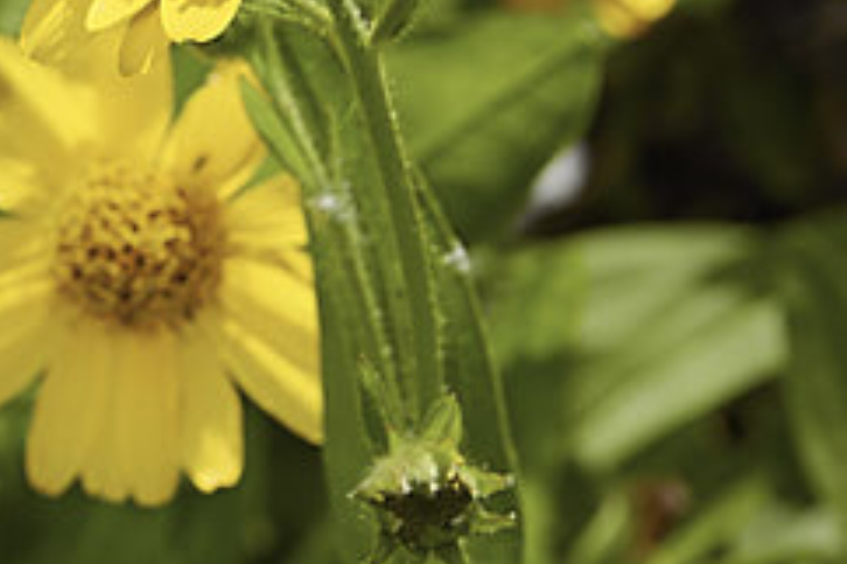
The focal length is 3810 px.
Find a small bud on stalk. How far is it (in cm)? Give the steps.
Pixel: (432, 495)
Endpoints: (418, 562), (453, 397)
Size in the image = √((453 − 418)² + (562 − 397)²) = 169 px
Actual size ≈ 1.5 cm
Distance from the camera = focal length × actual size / size in the image = 3810 × 1.5 / 169 = 33.8 cm
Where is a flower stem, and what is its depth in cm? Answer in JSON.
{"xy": [393, 194], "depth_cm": 34.6}
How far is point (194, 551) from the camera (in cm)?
51.0
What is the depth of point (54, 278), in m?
0.401
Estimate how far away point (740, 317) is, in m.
0.560
